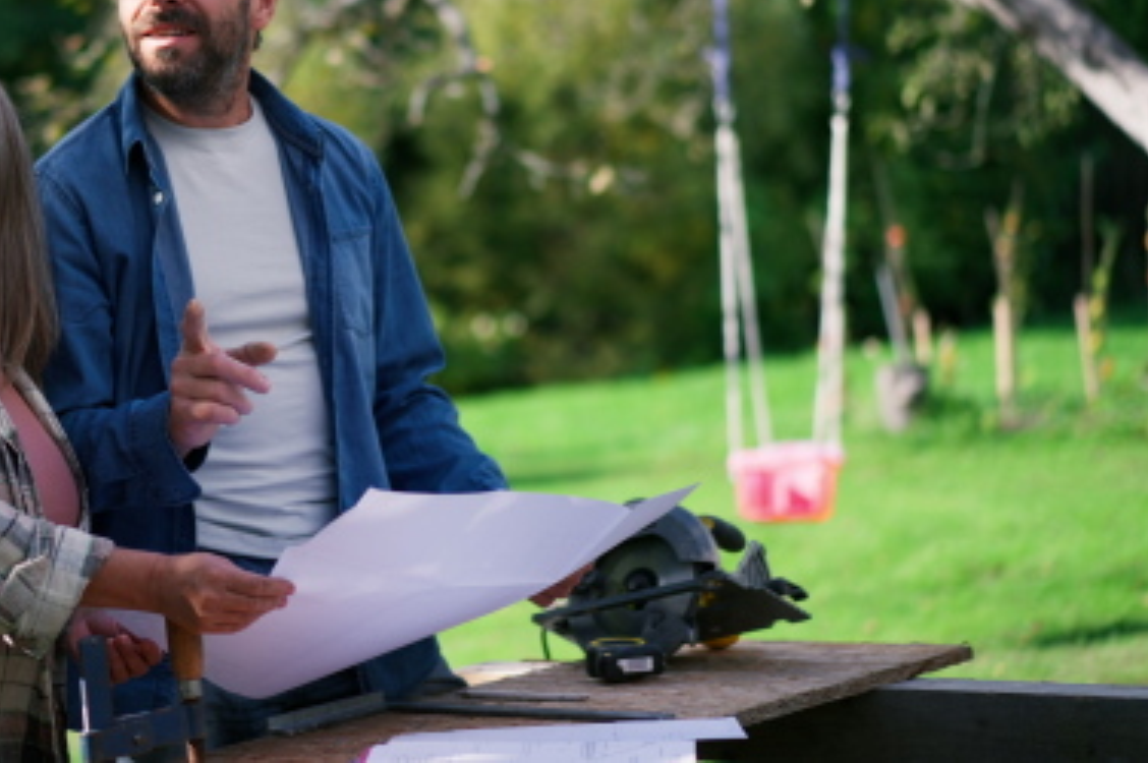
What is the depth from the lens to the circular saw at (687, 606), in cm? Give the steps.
Edge pixels: (544, 632), (765, 553)
True span parallel to the image plane ≈ 31.0 cm
Span in pixels = √((765 − 544)² + (632 − 553)²) = 235 px
Focal length ≈ 2120 px
Distance = focal length × true span / span in pixels = 2120 × 31.0 / 235 = 279.7 cm
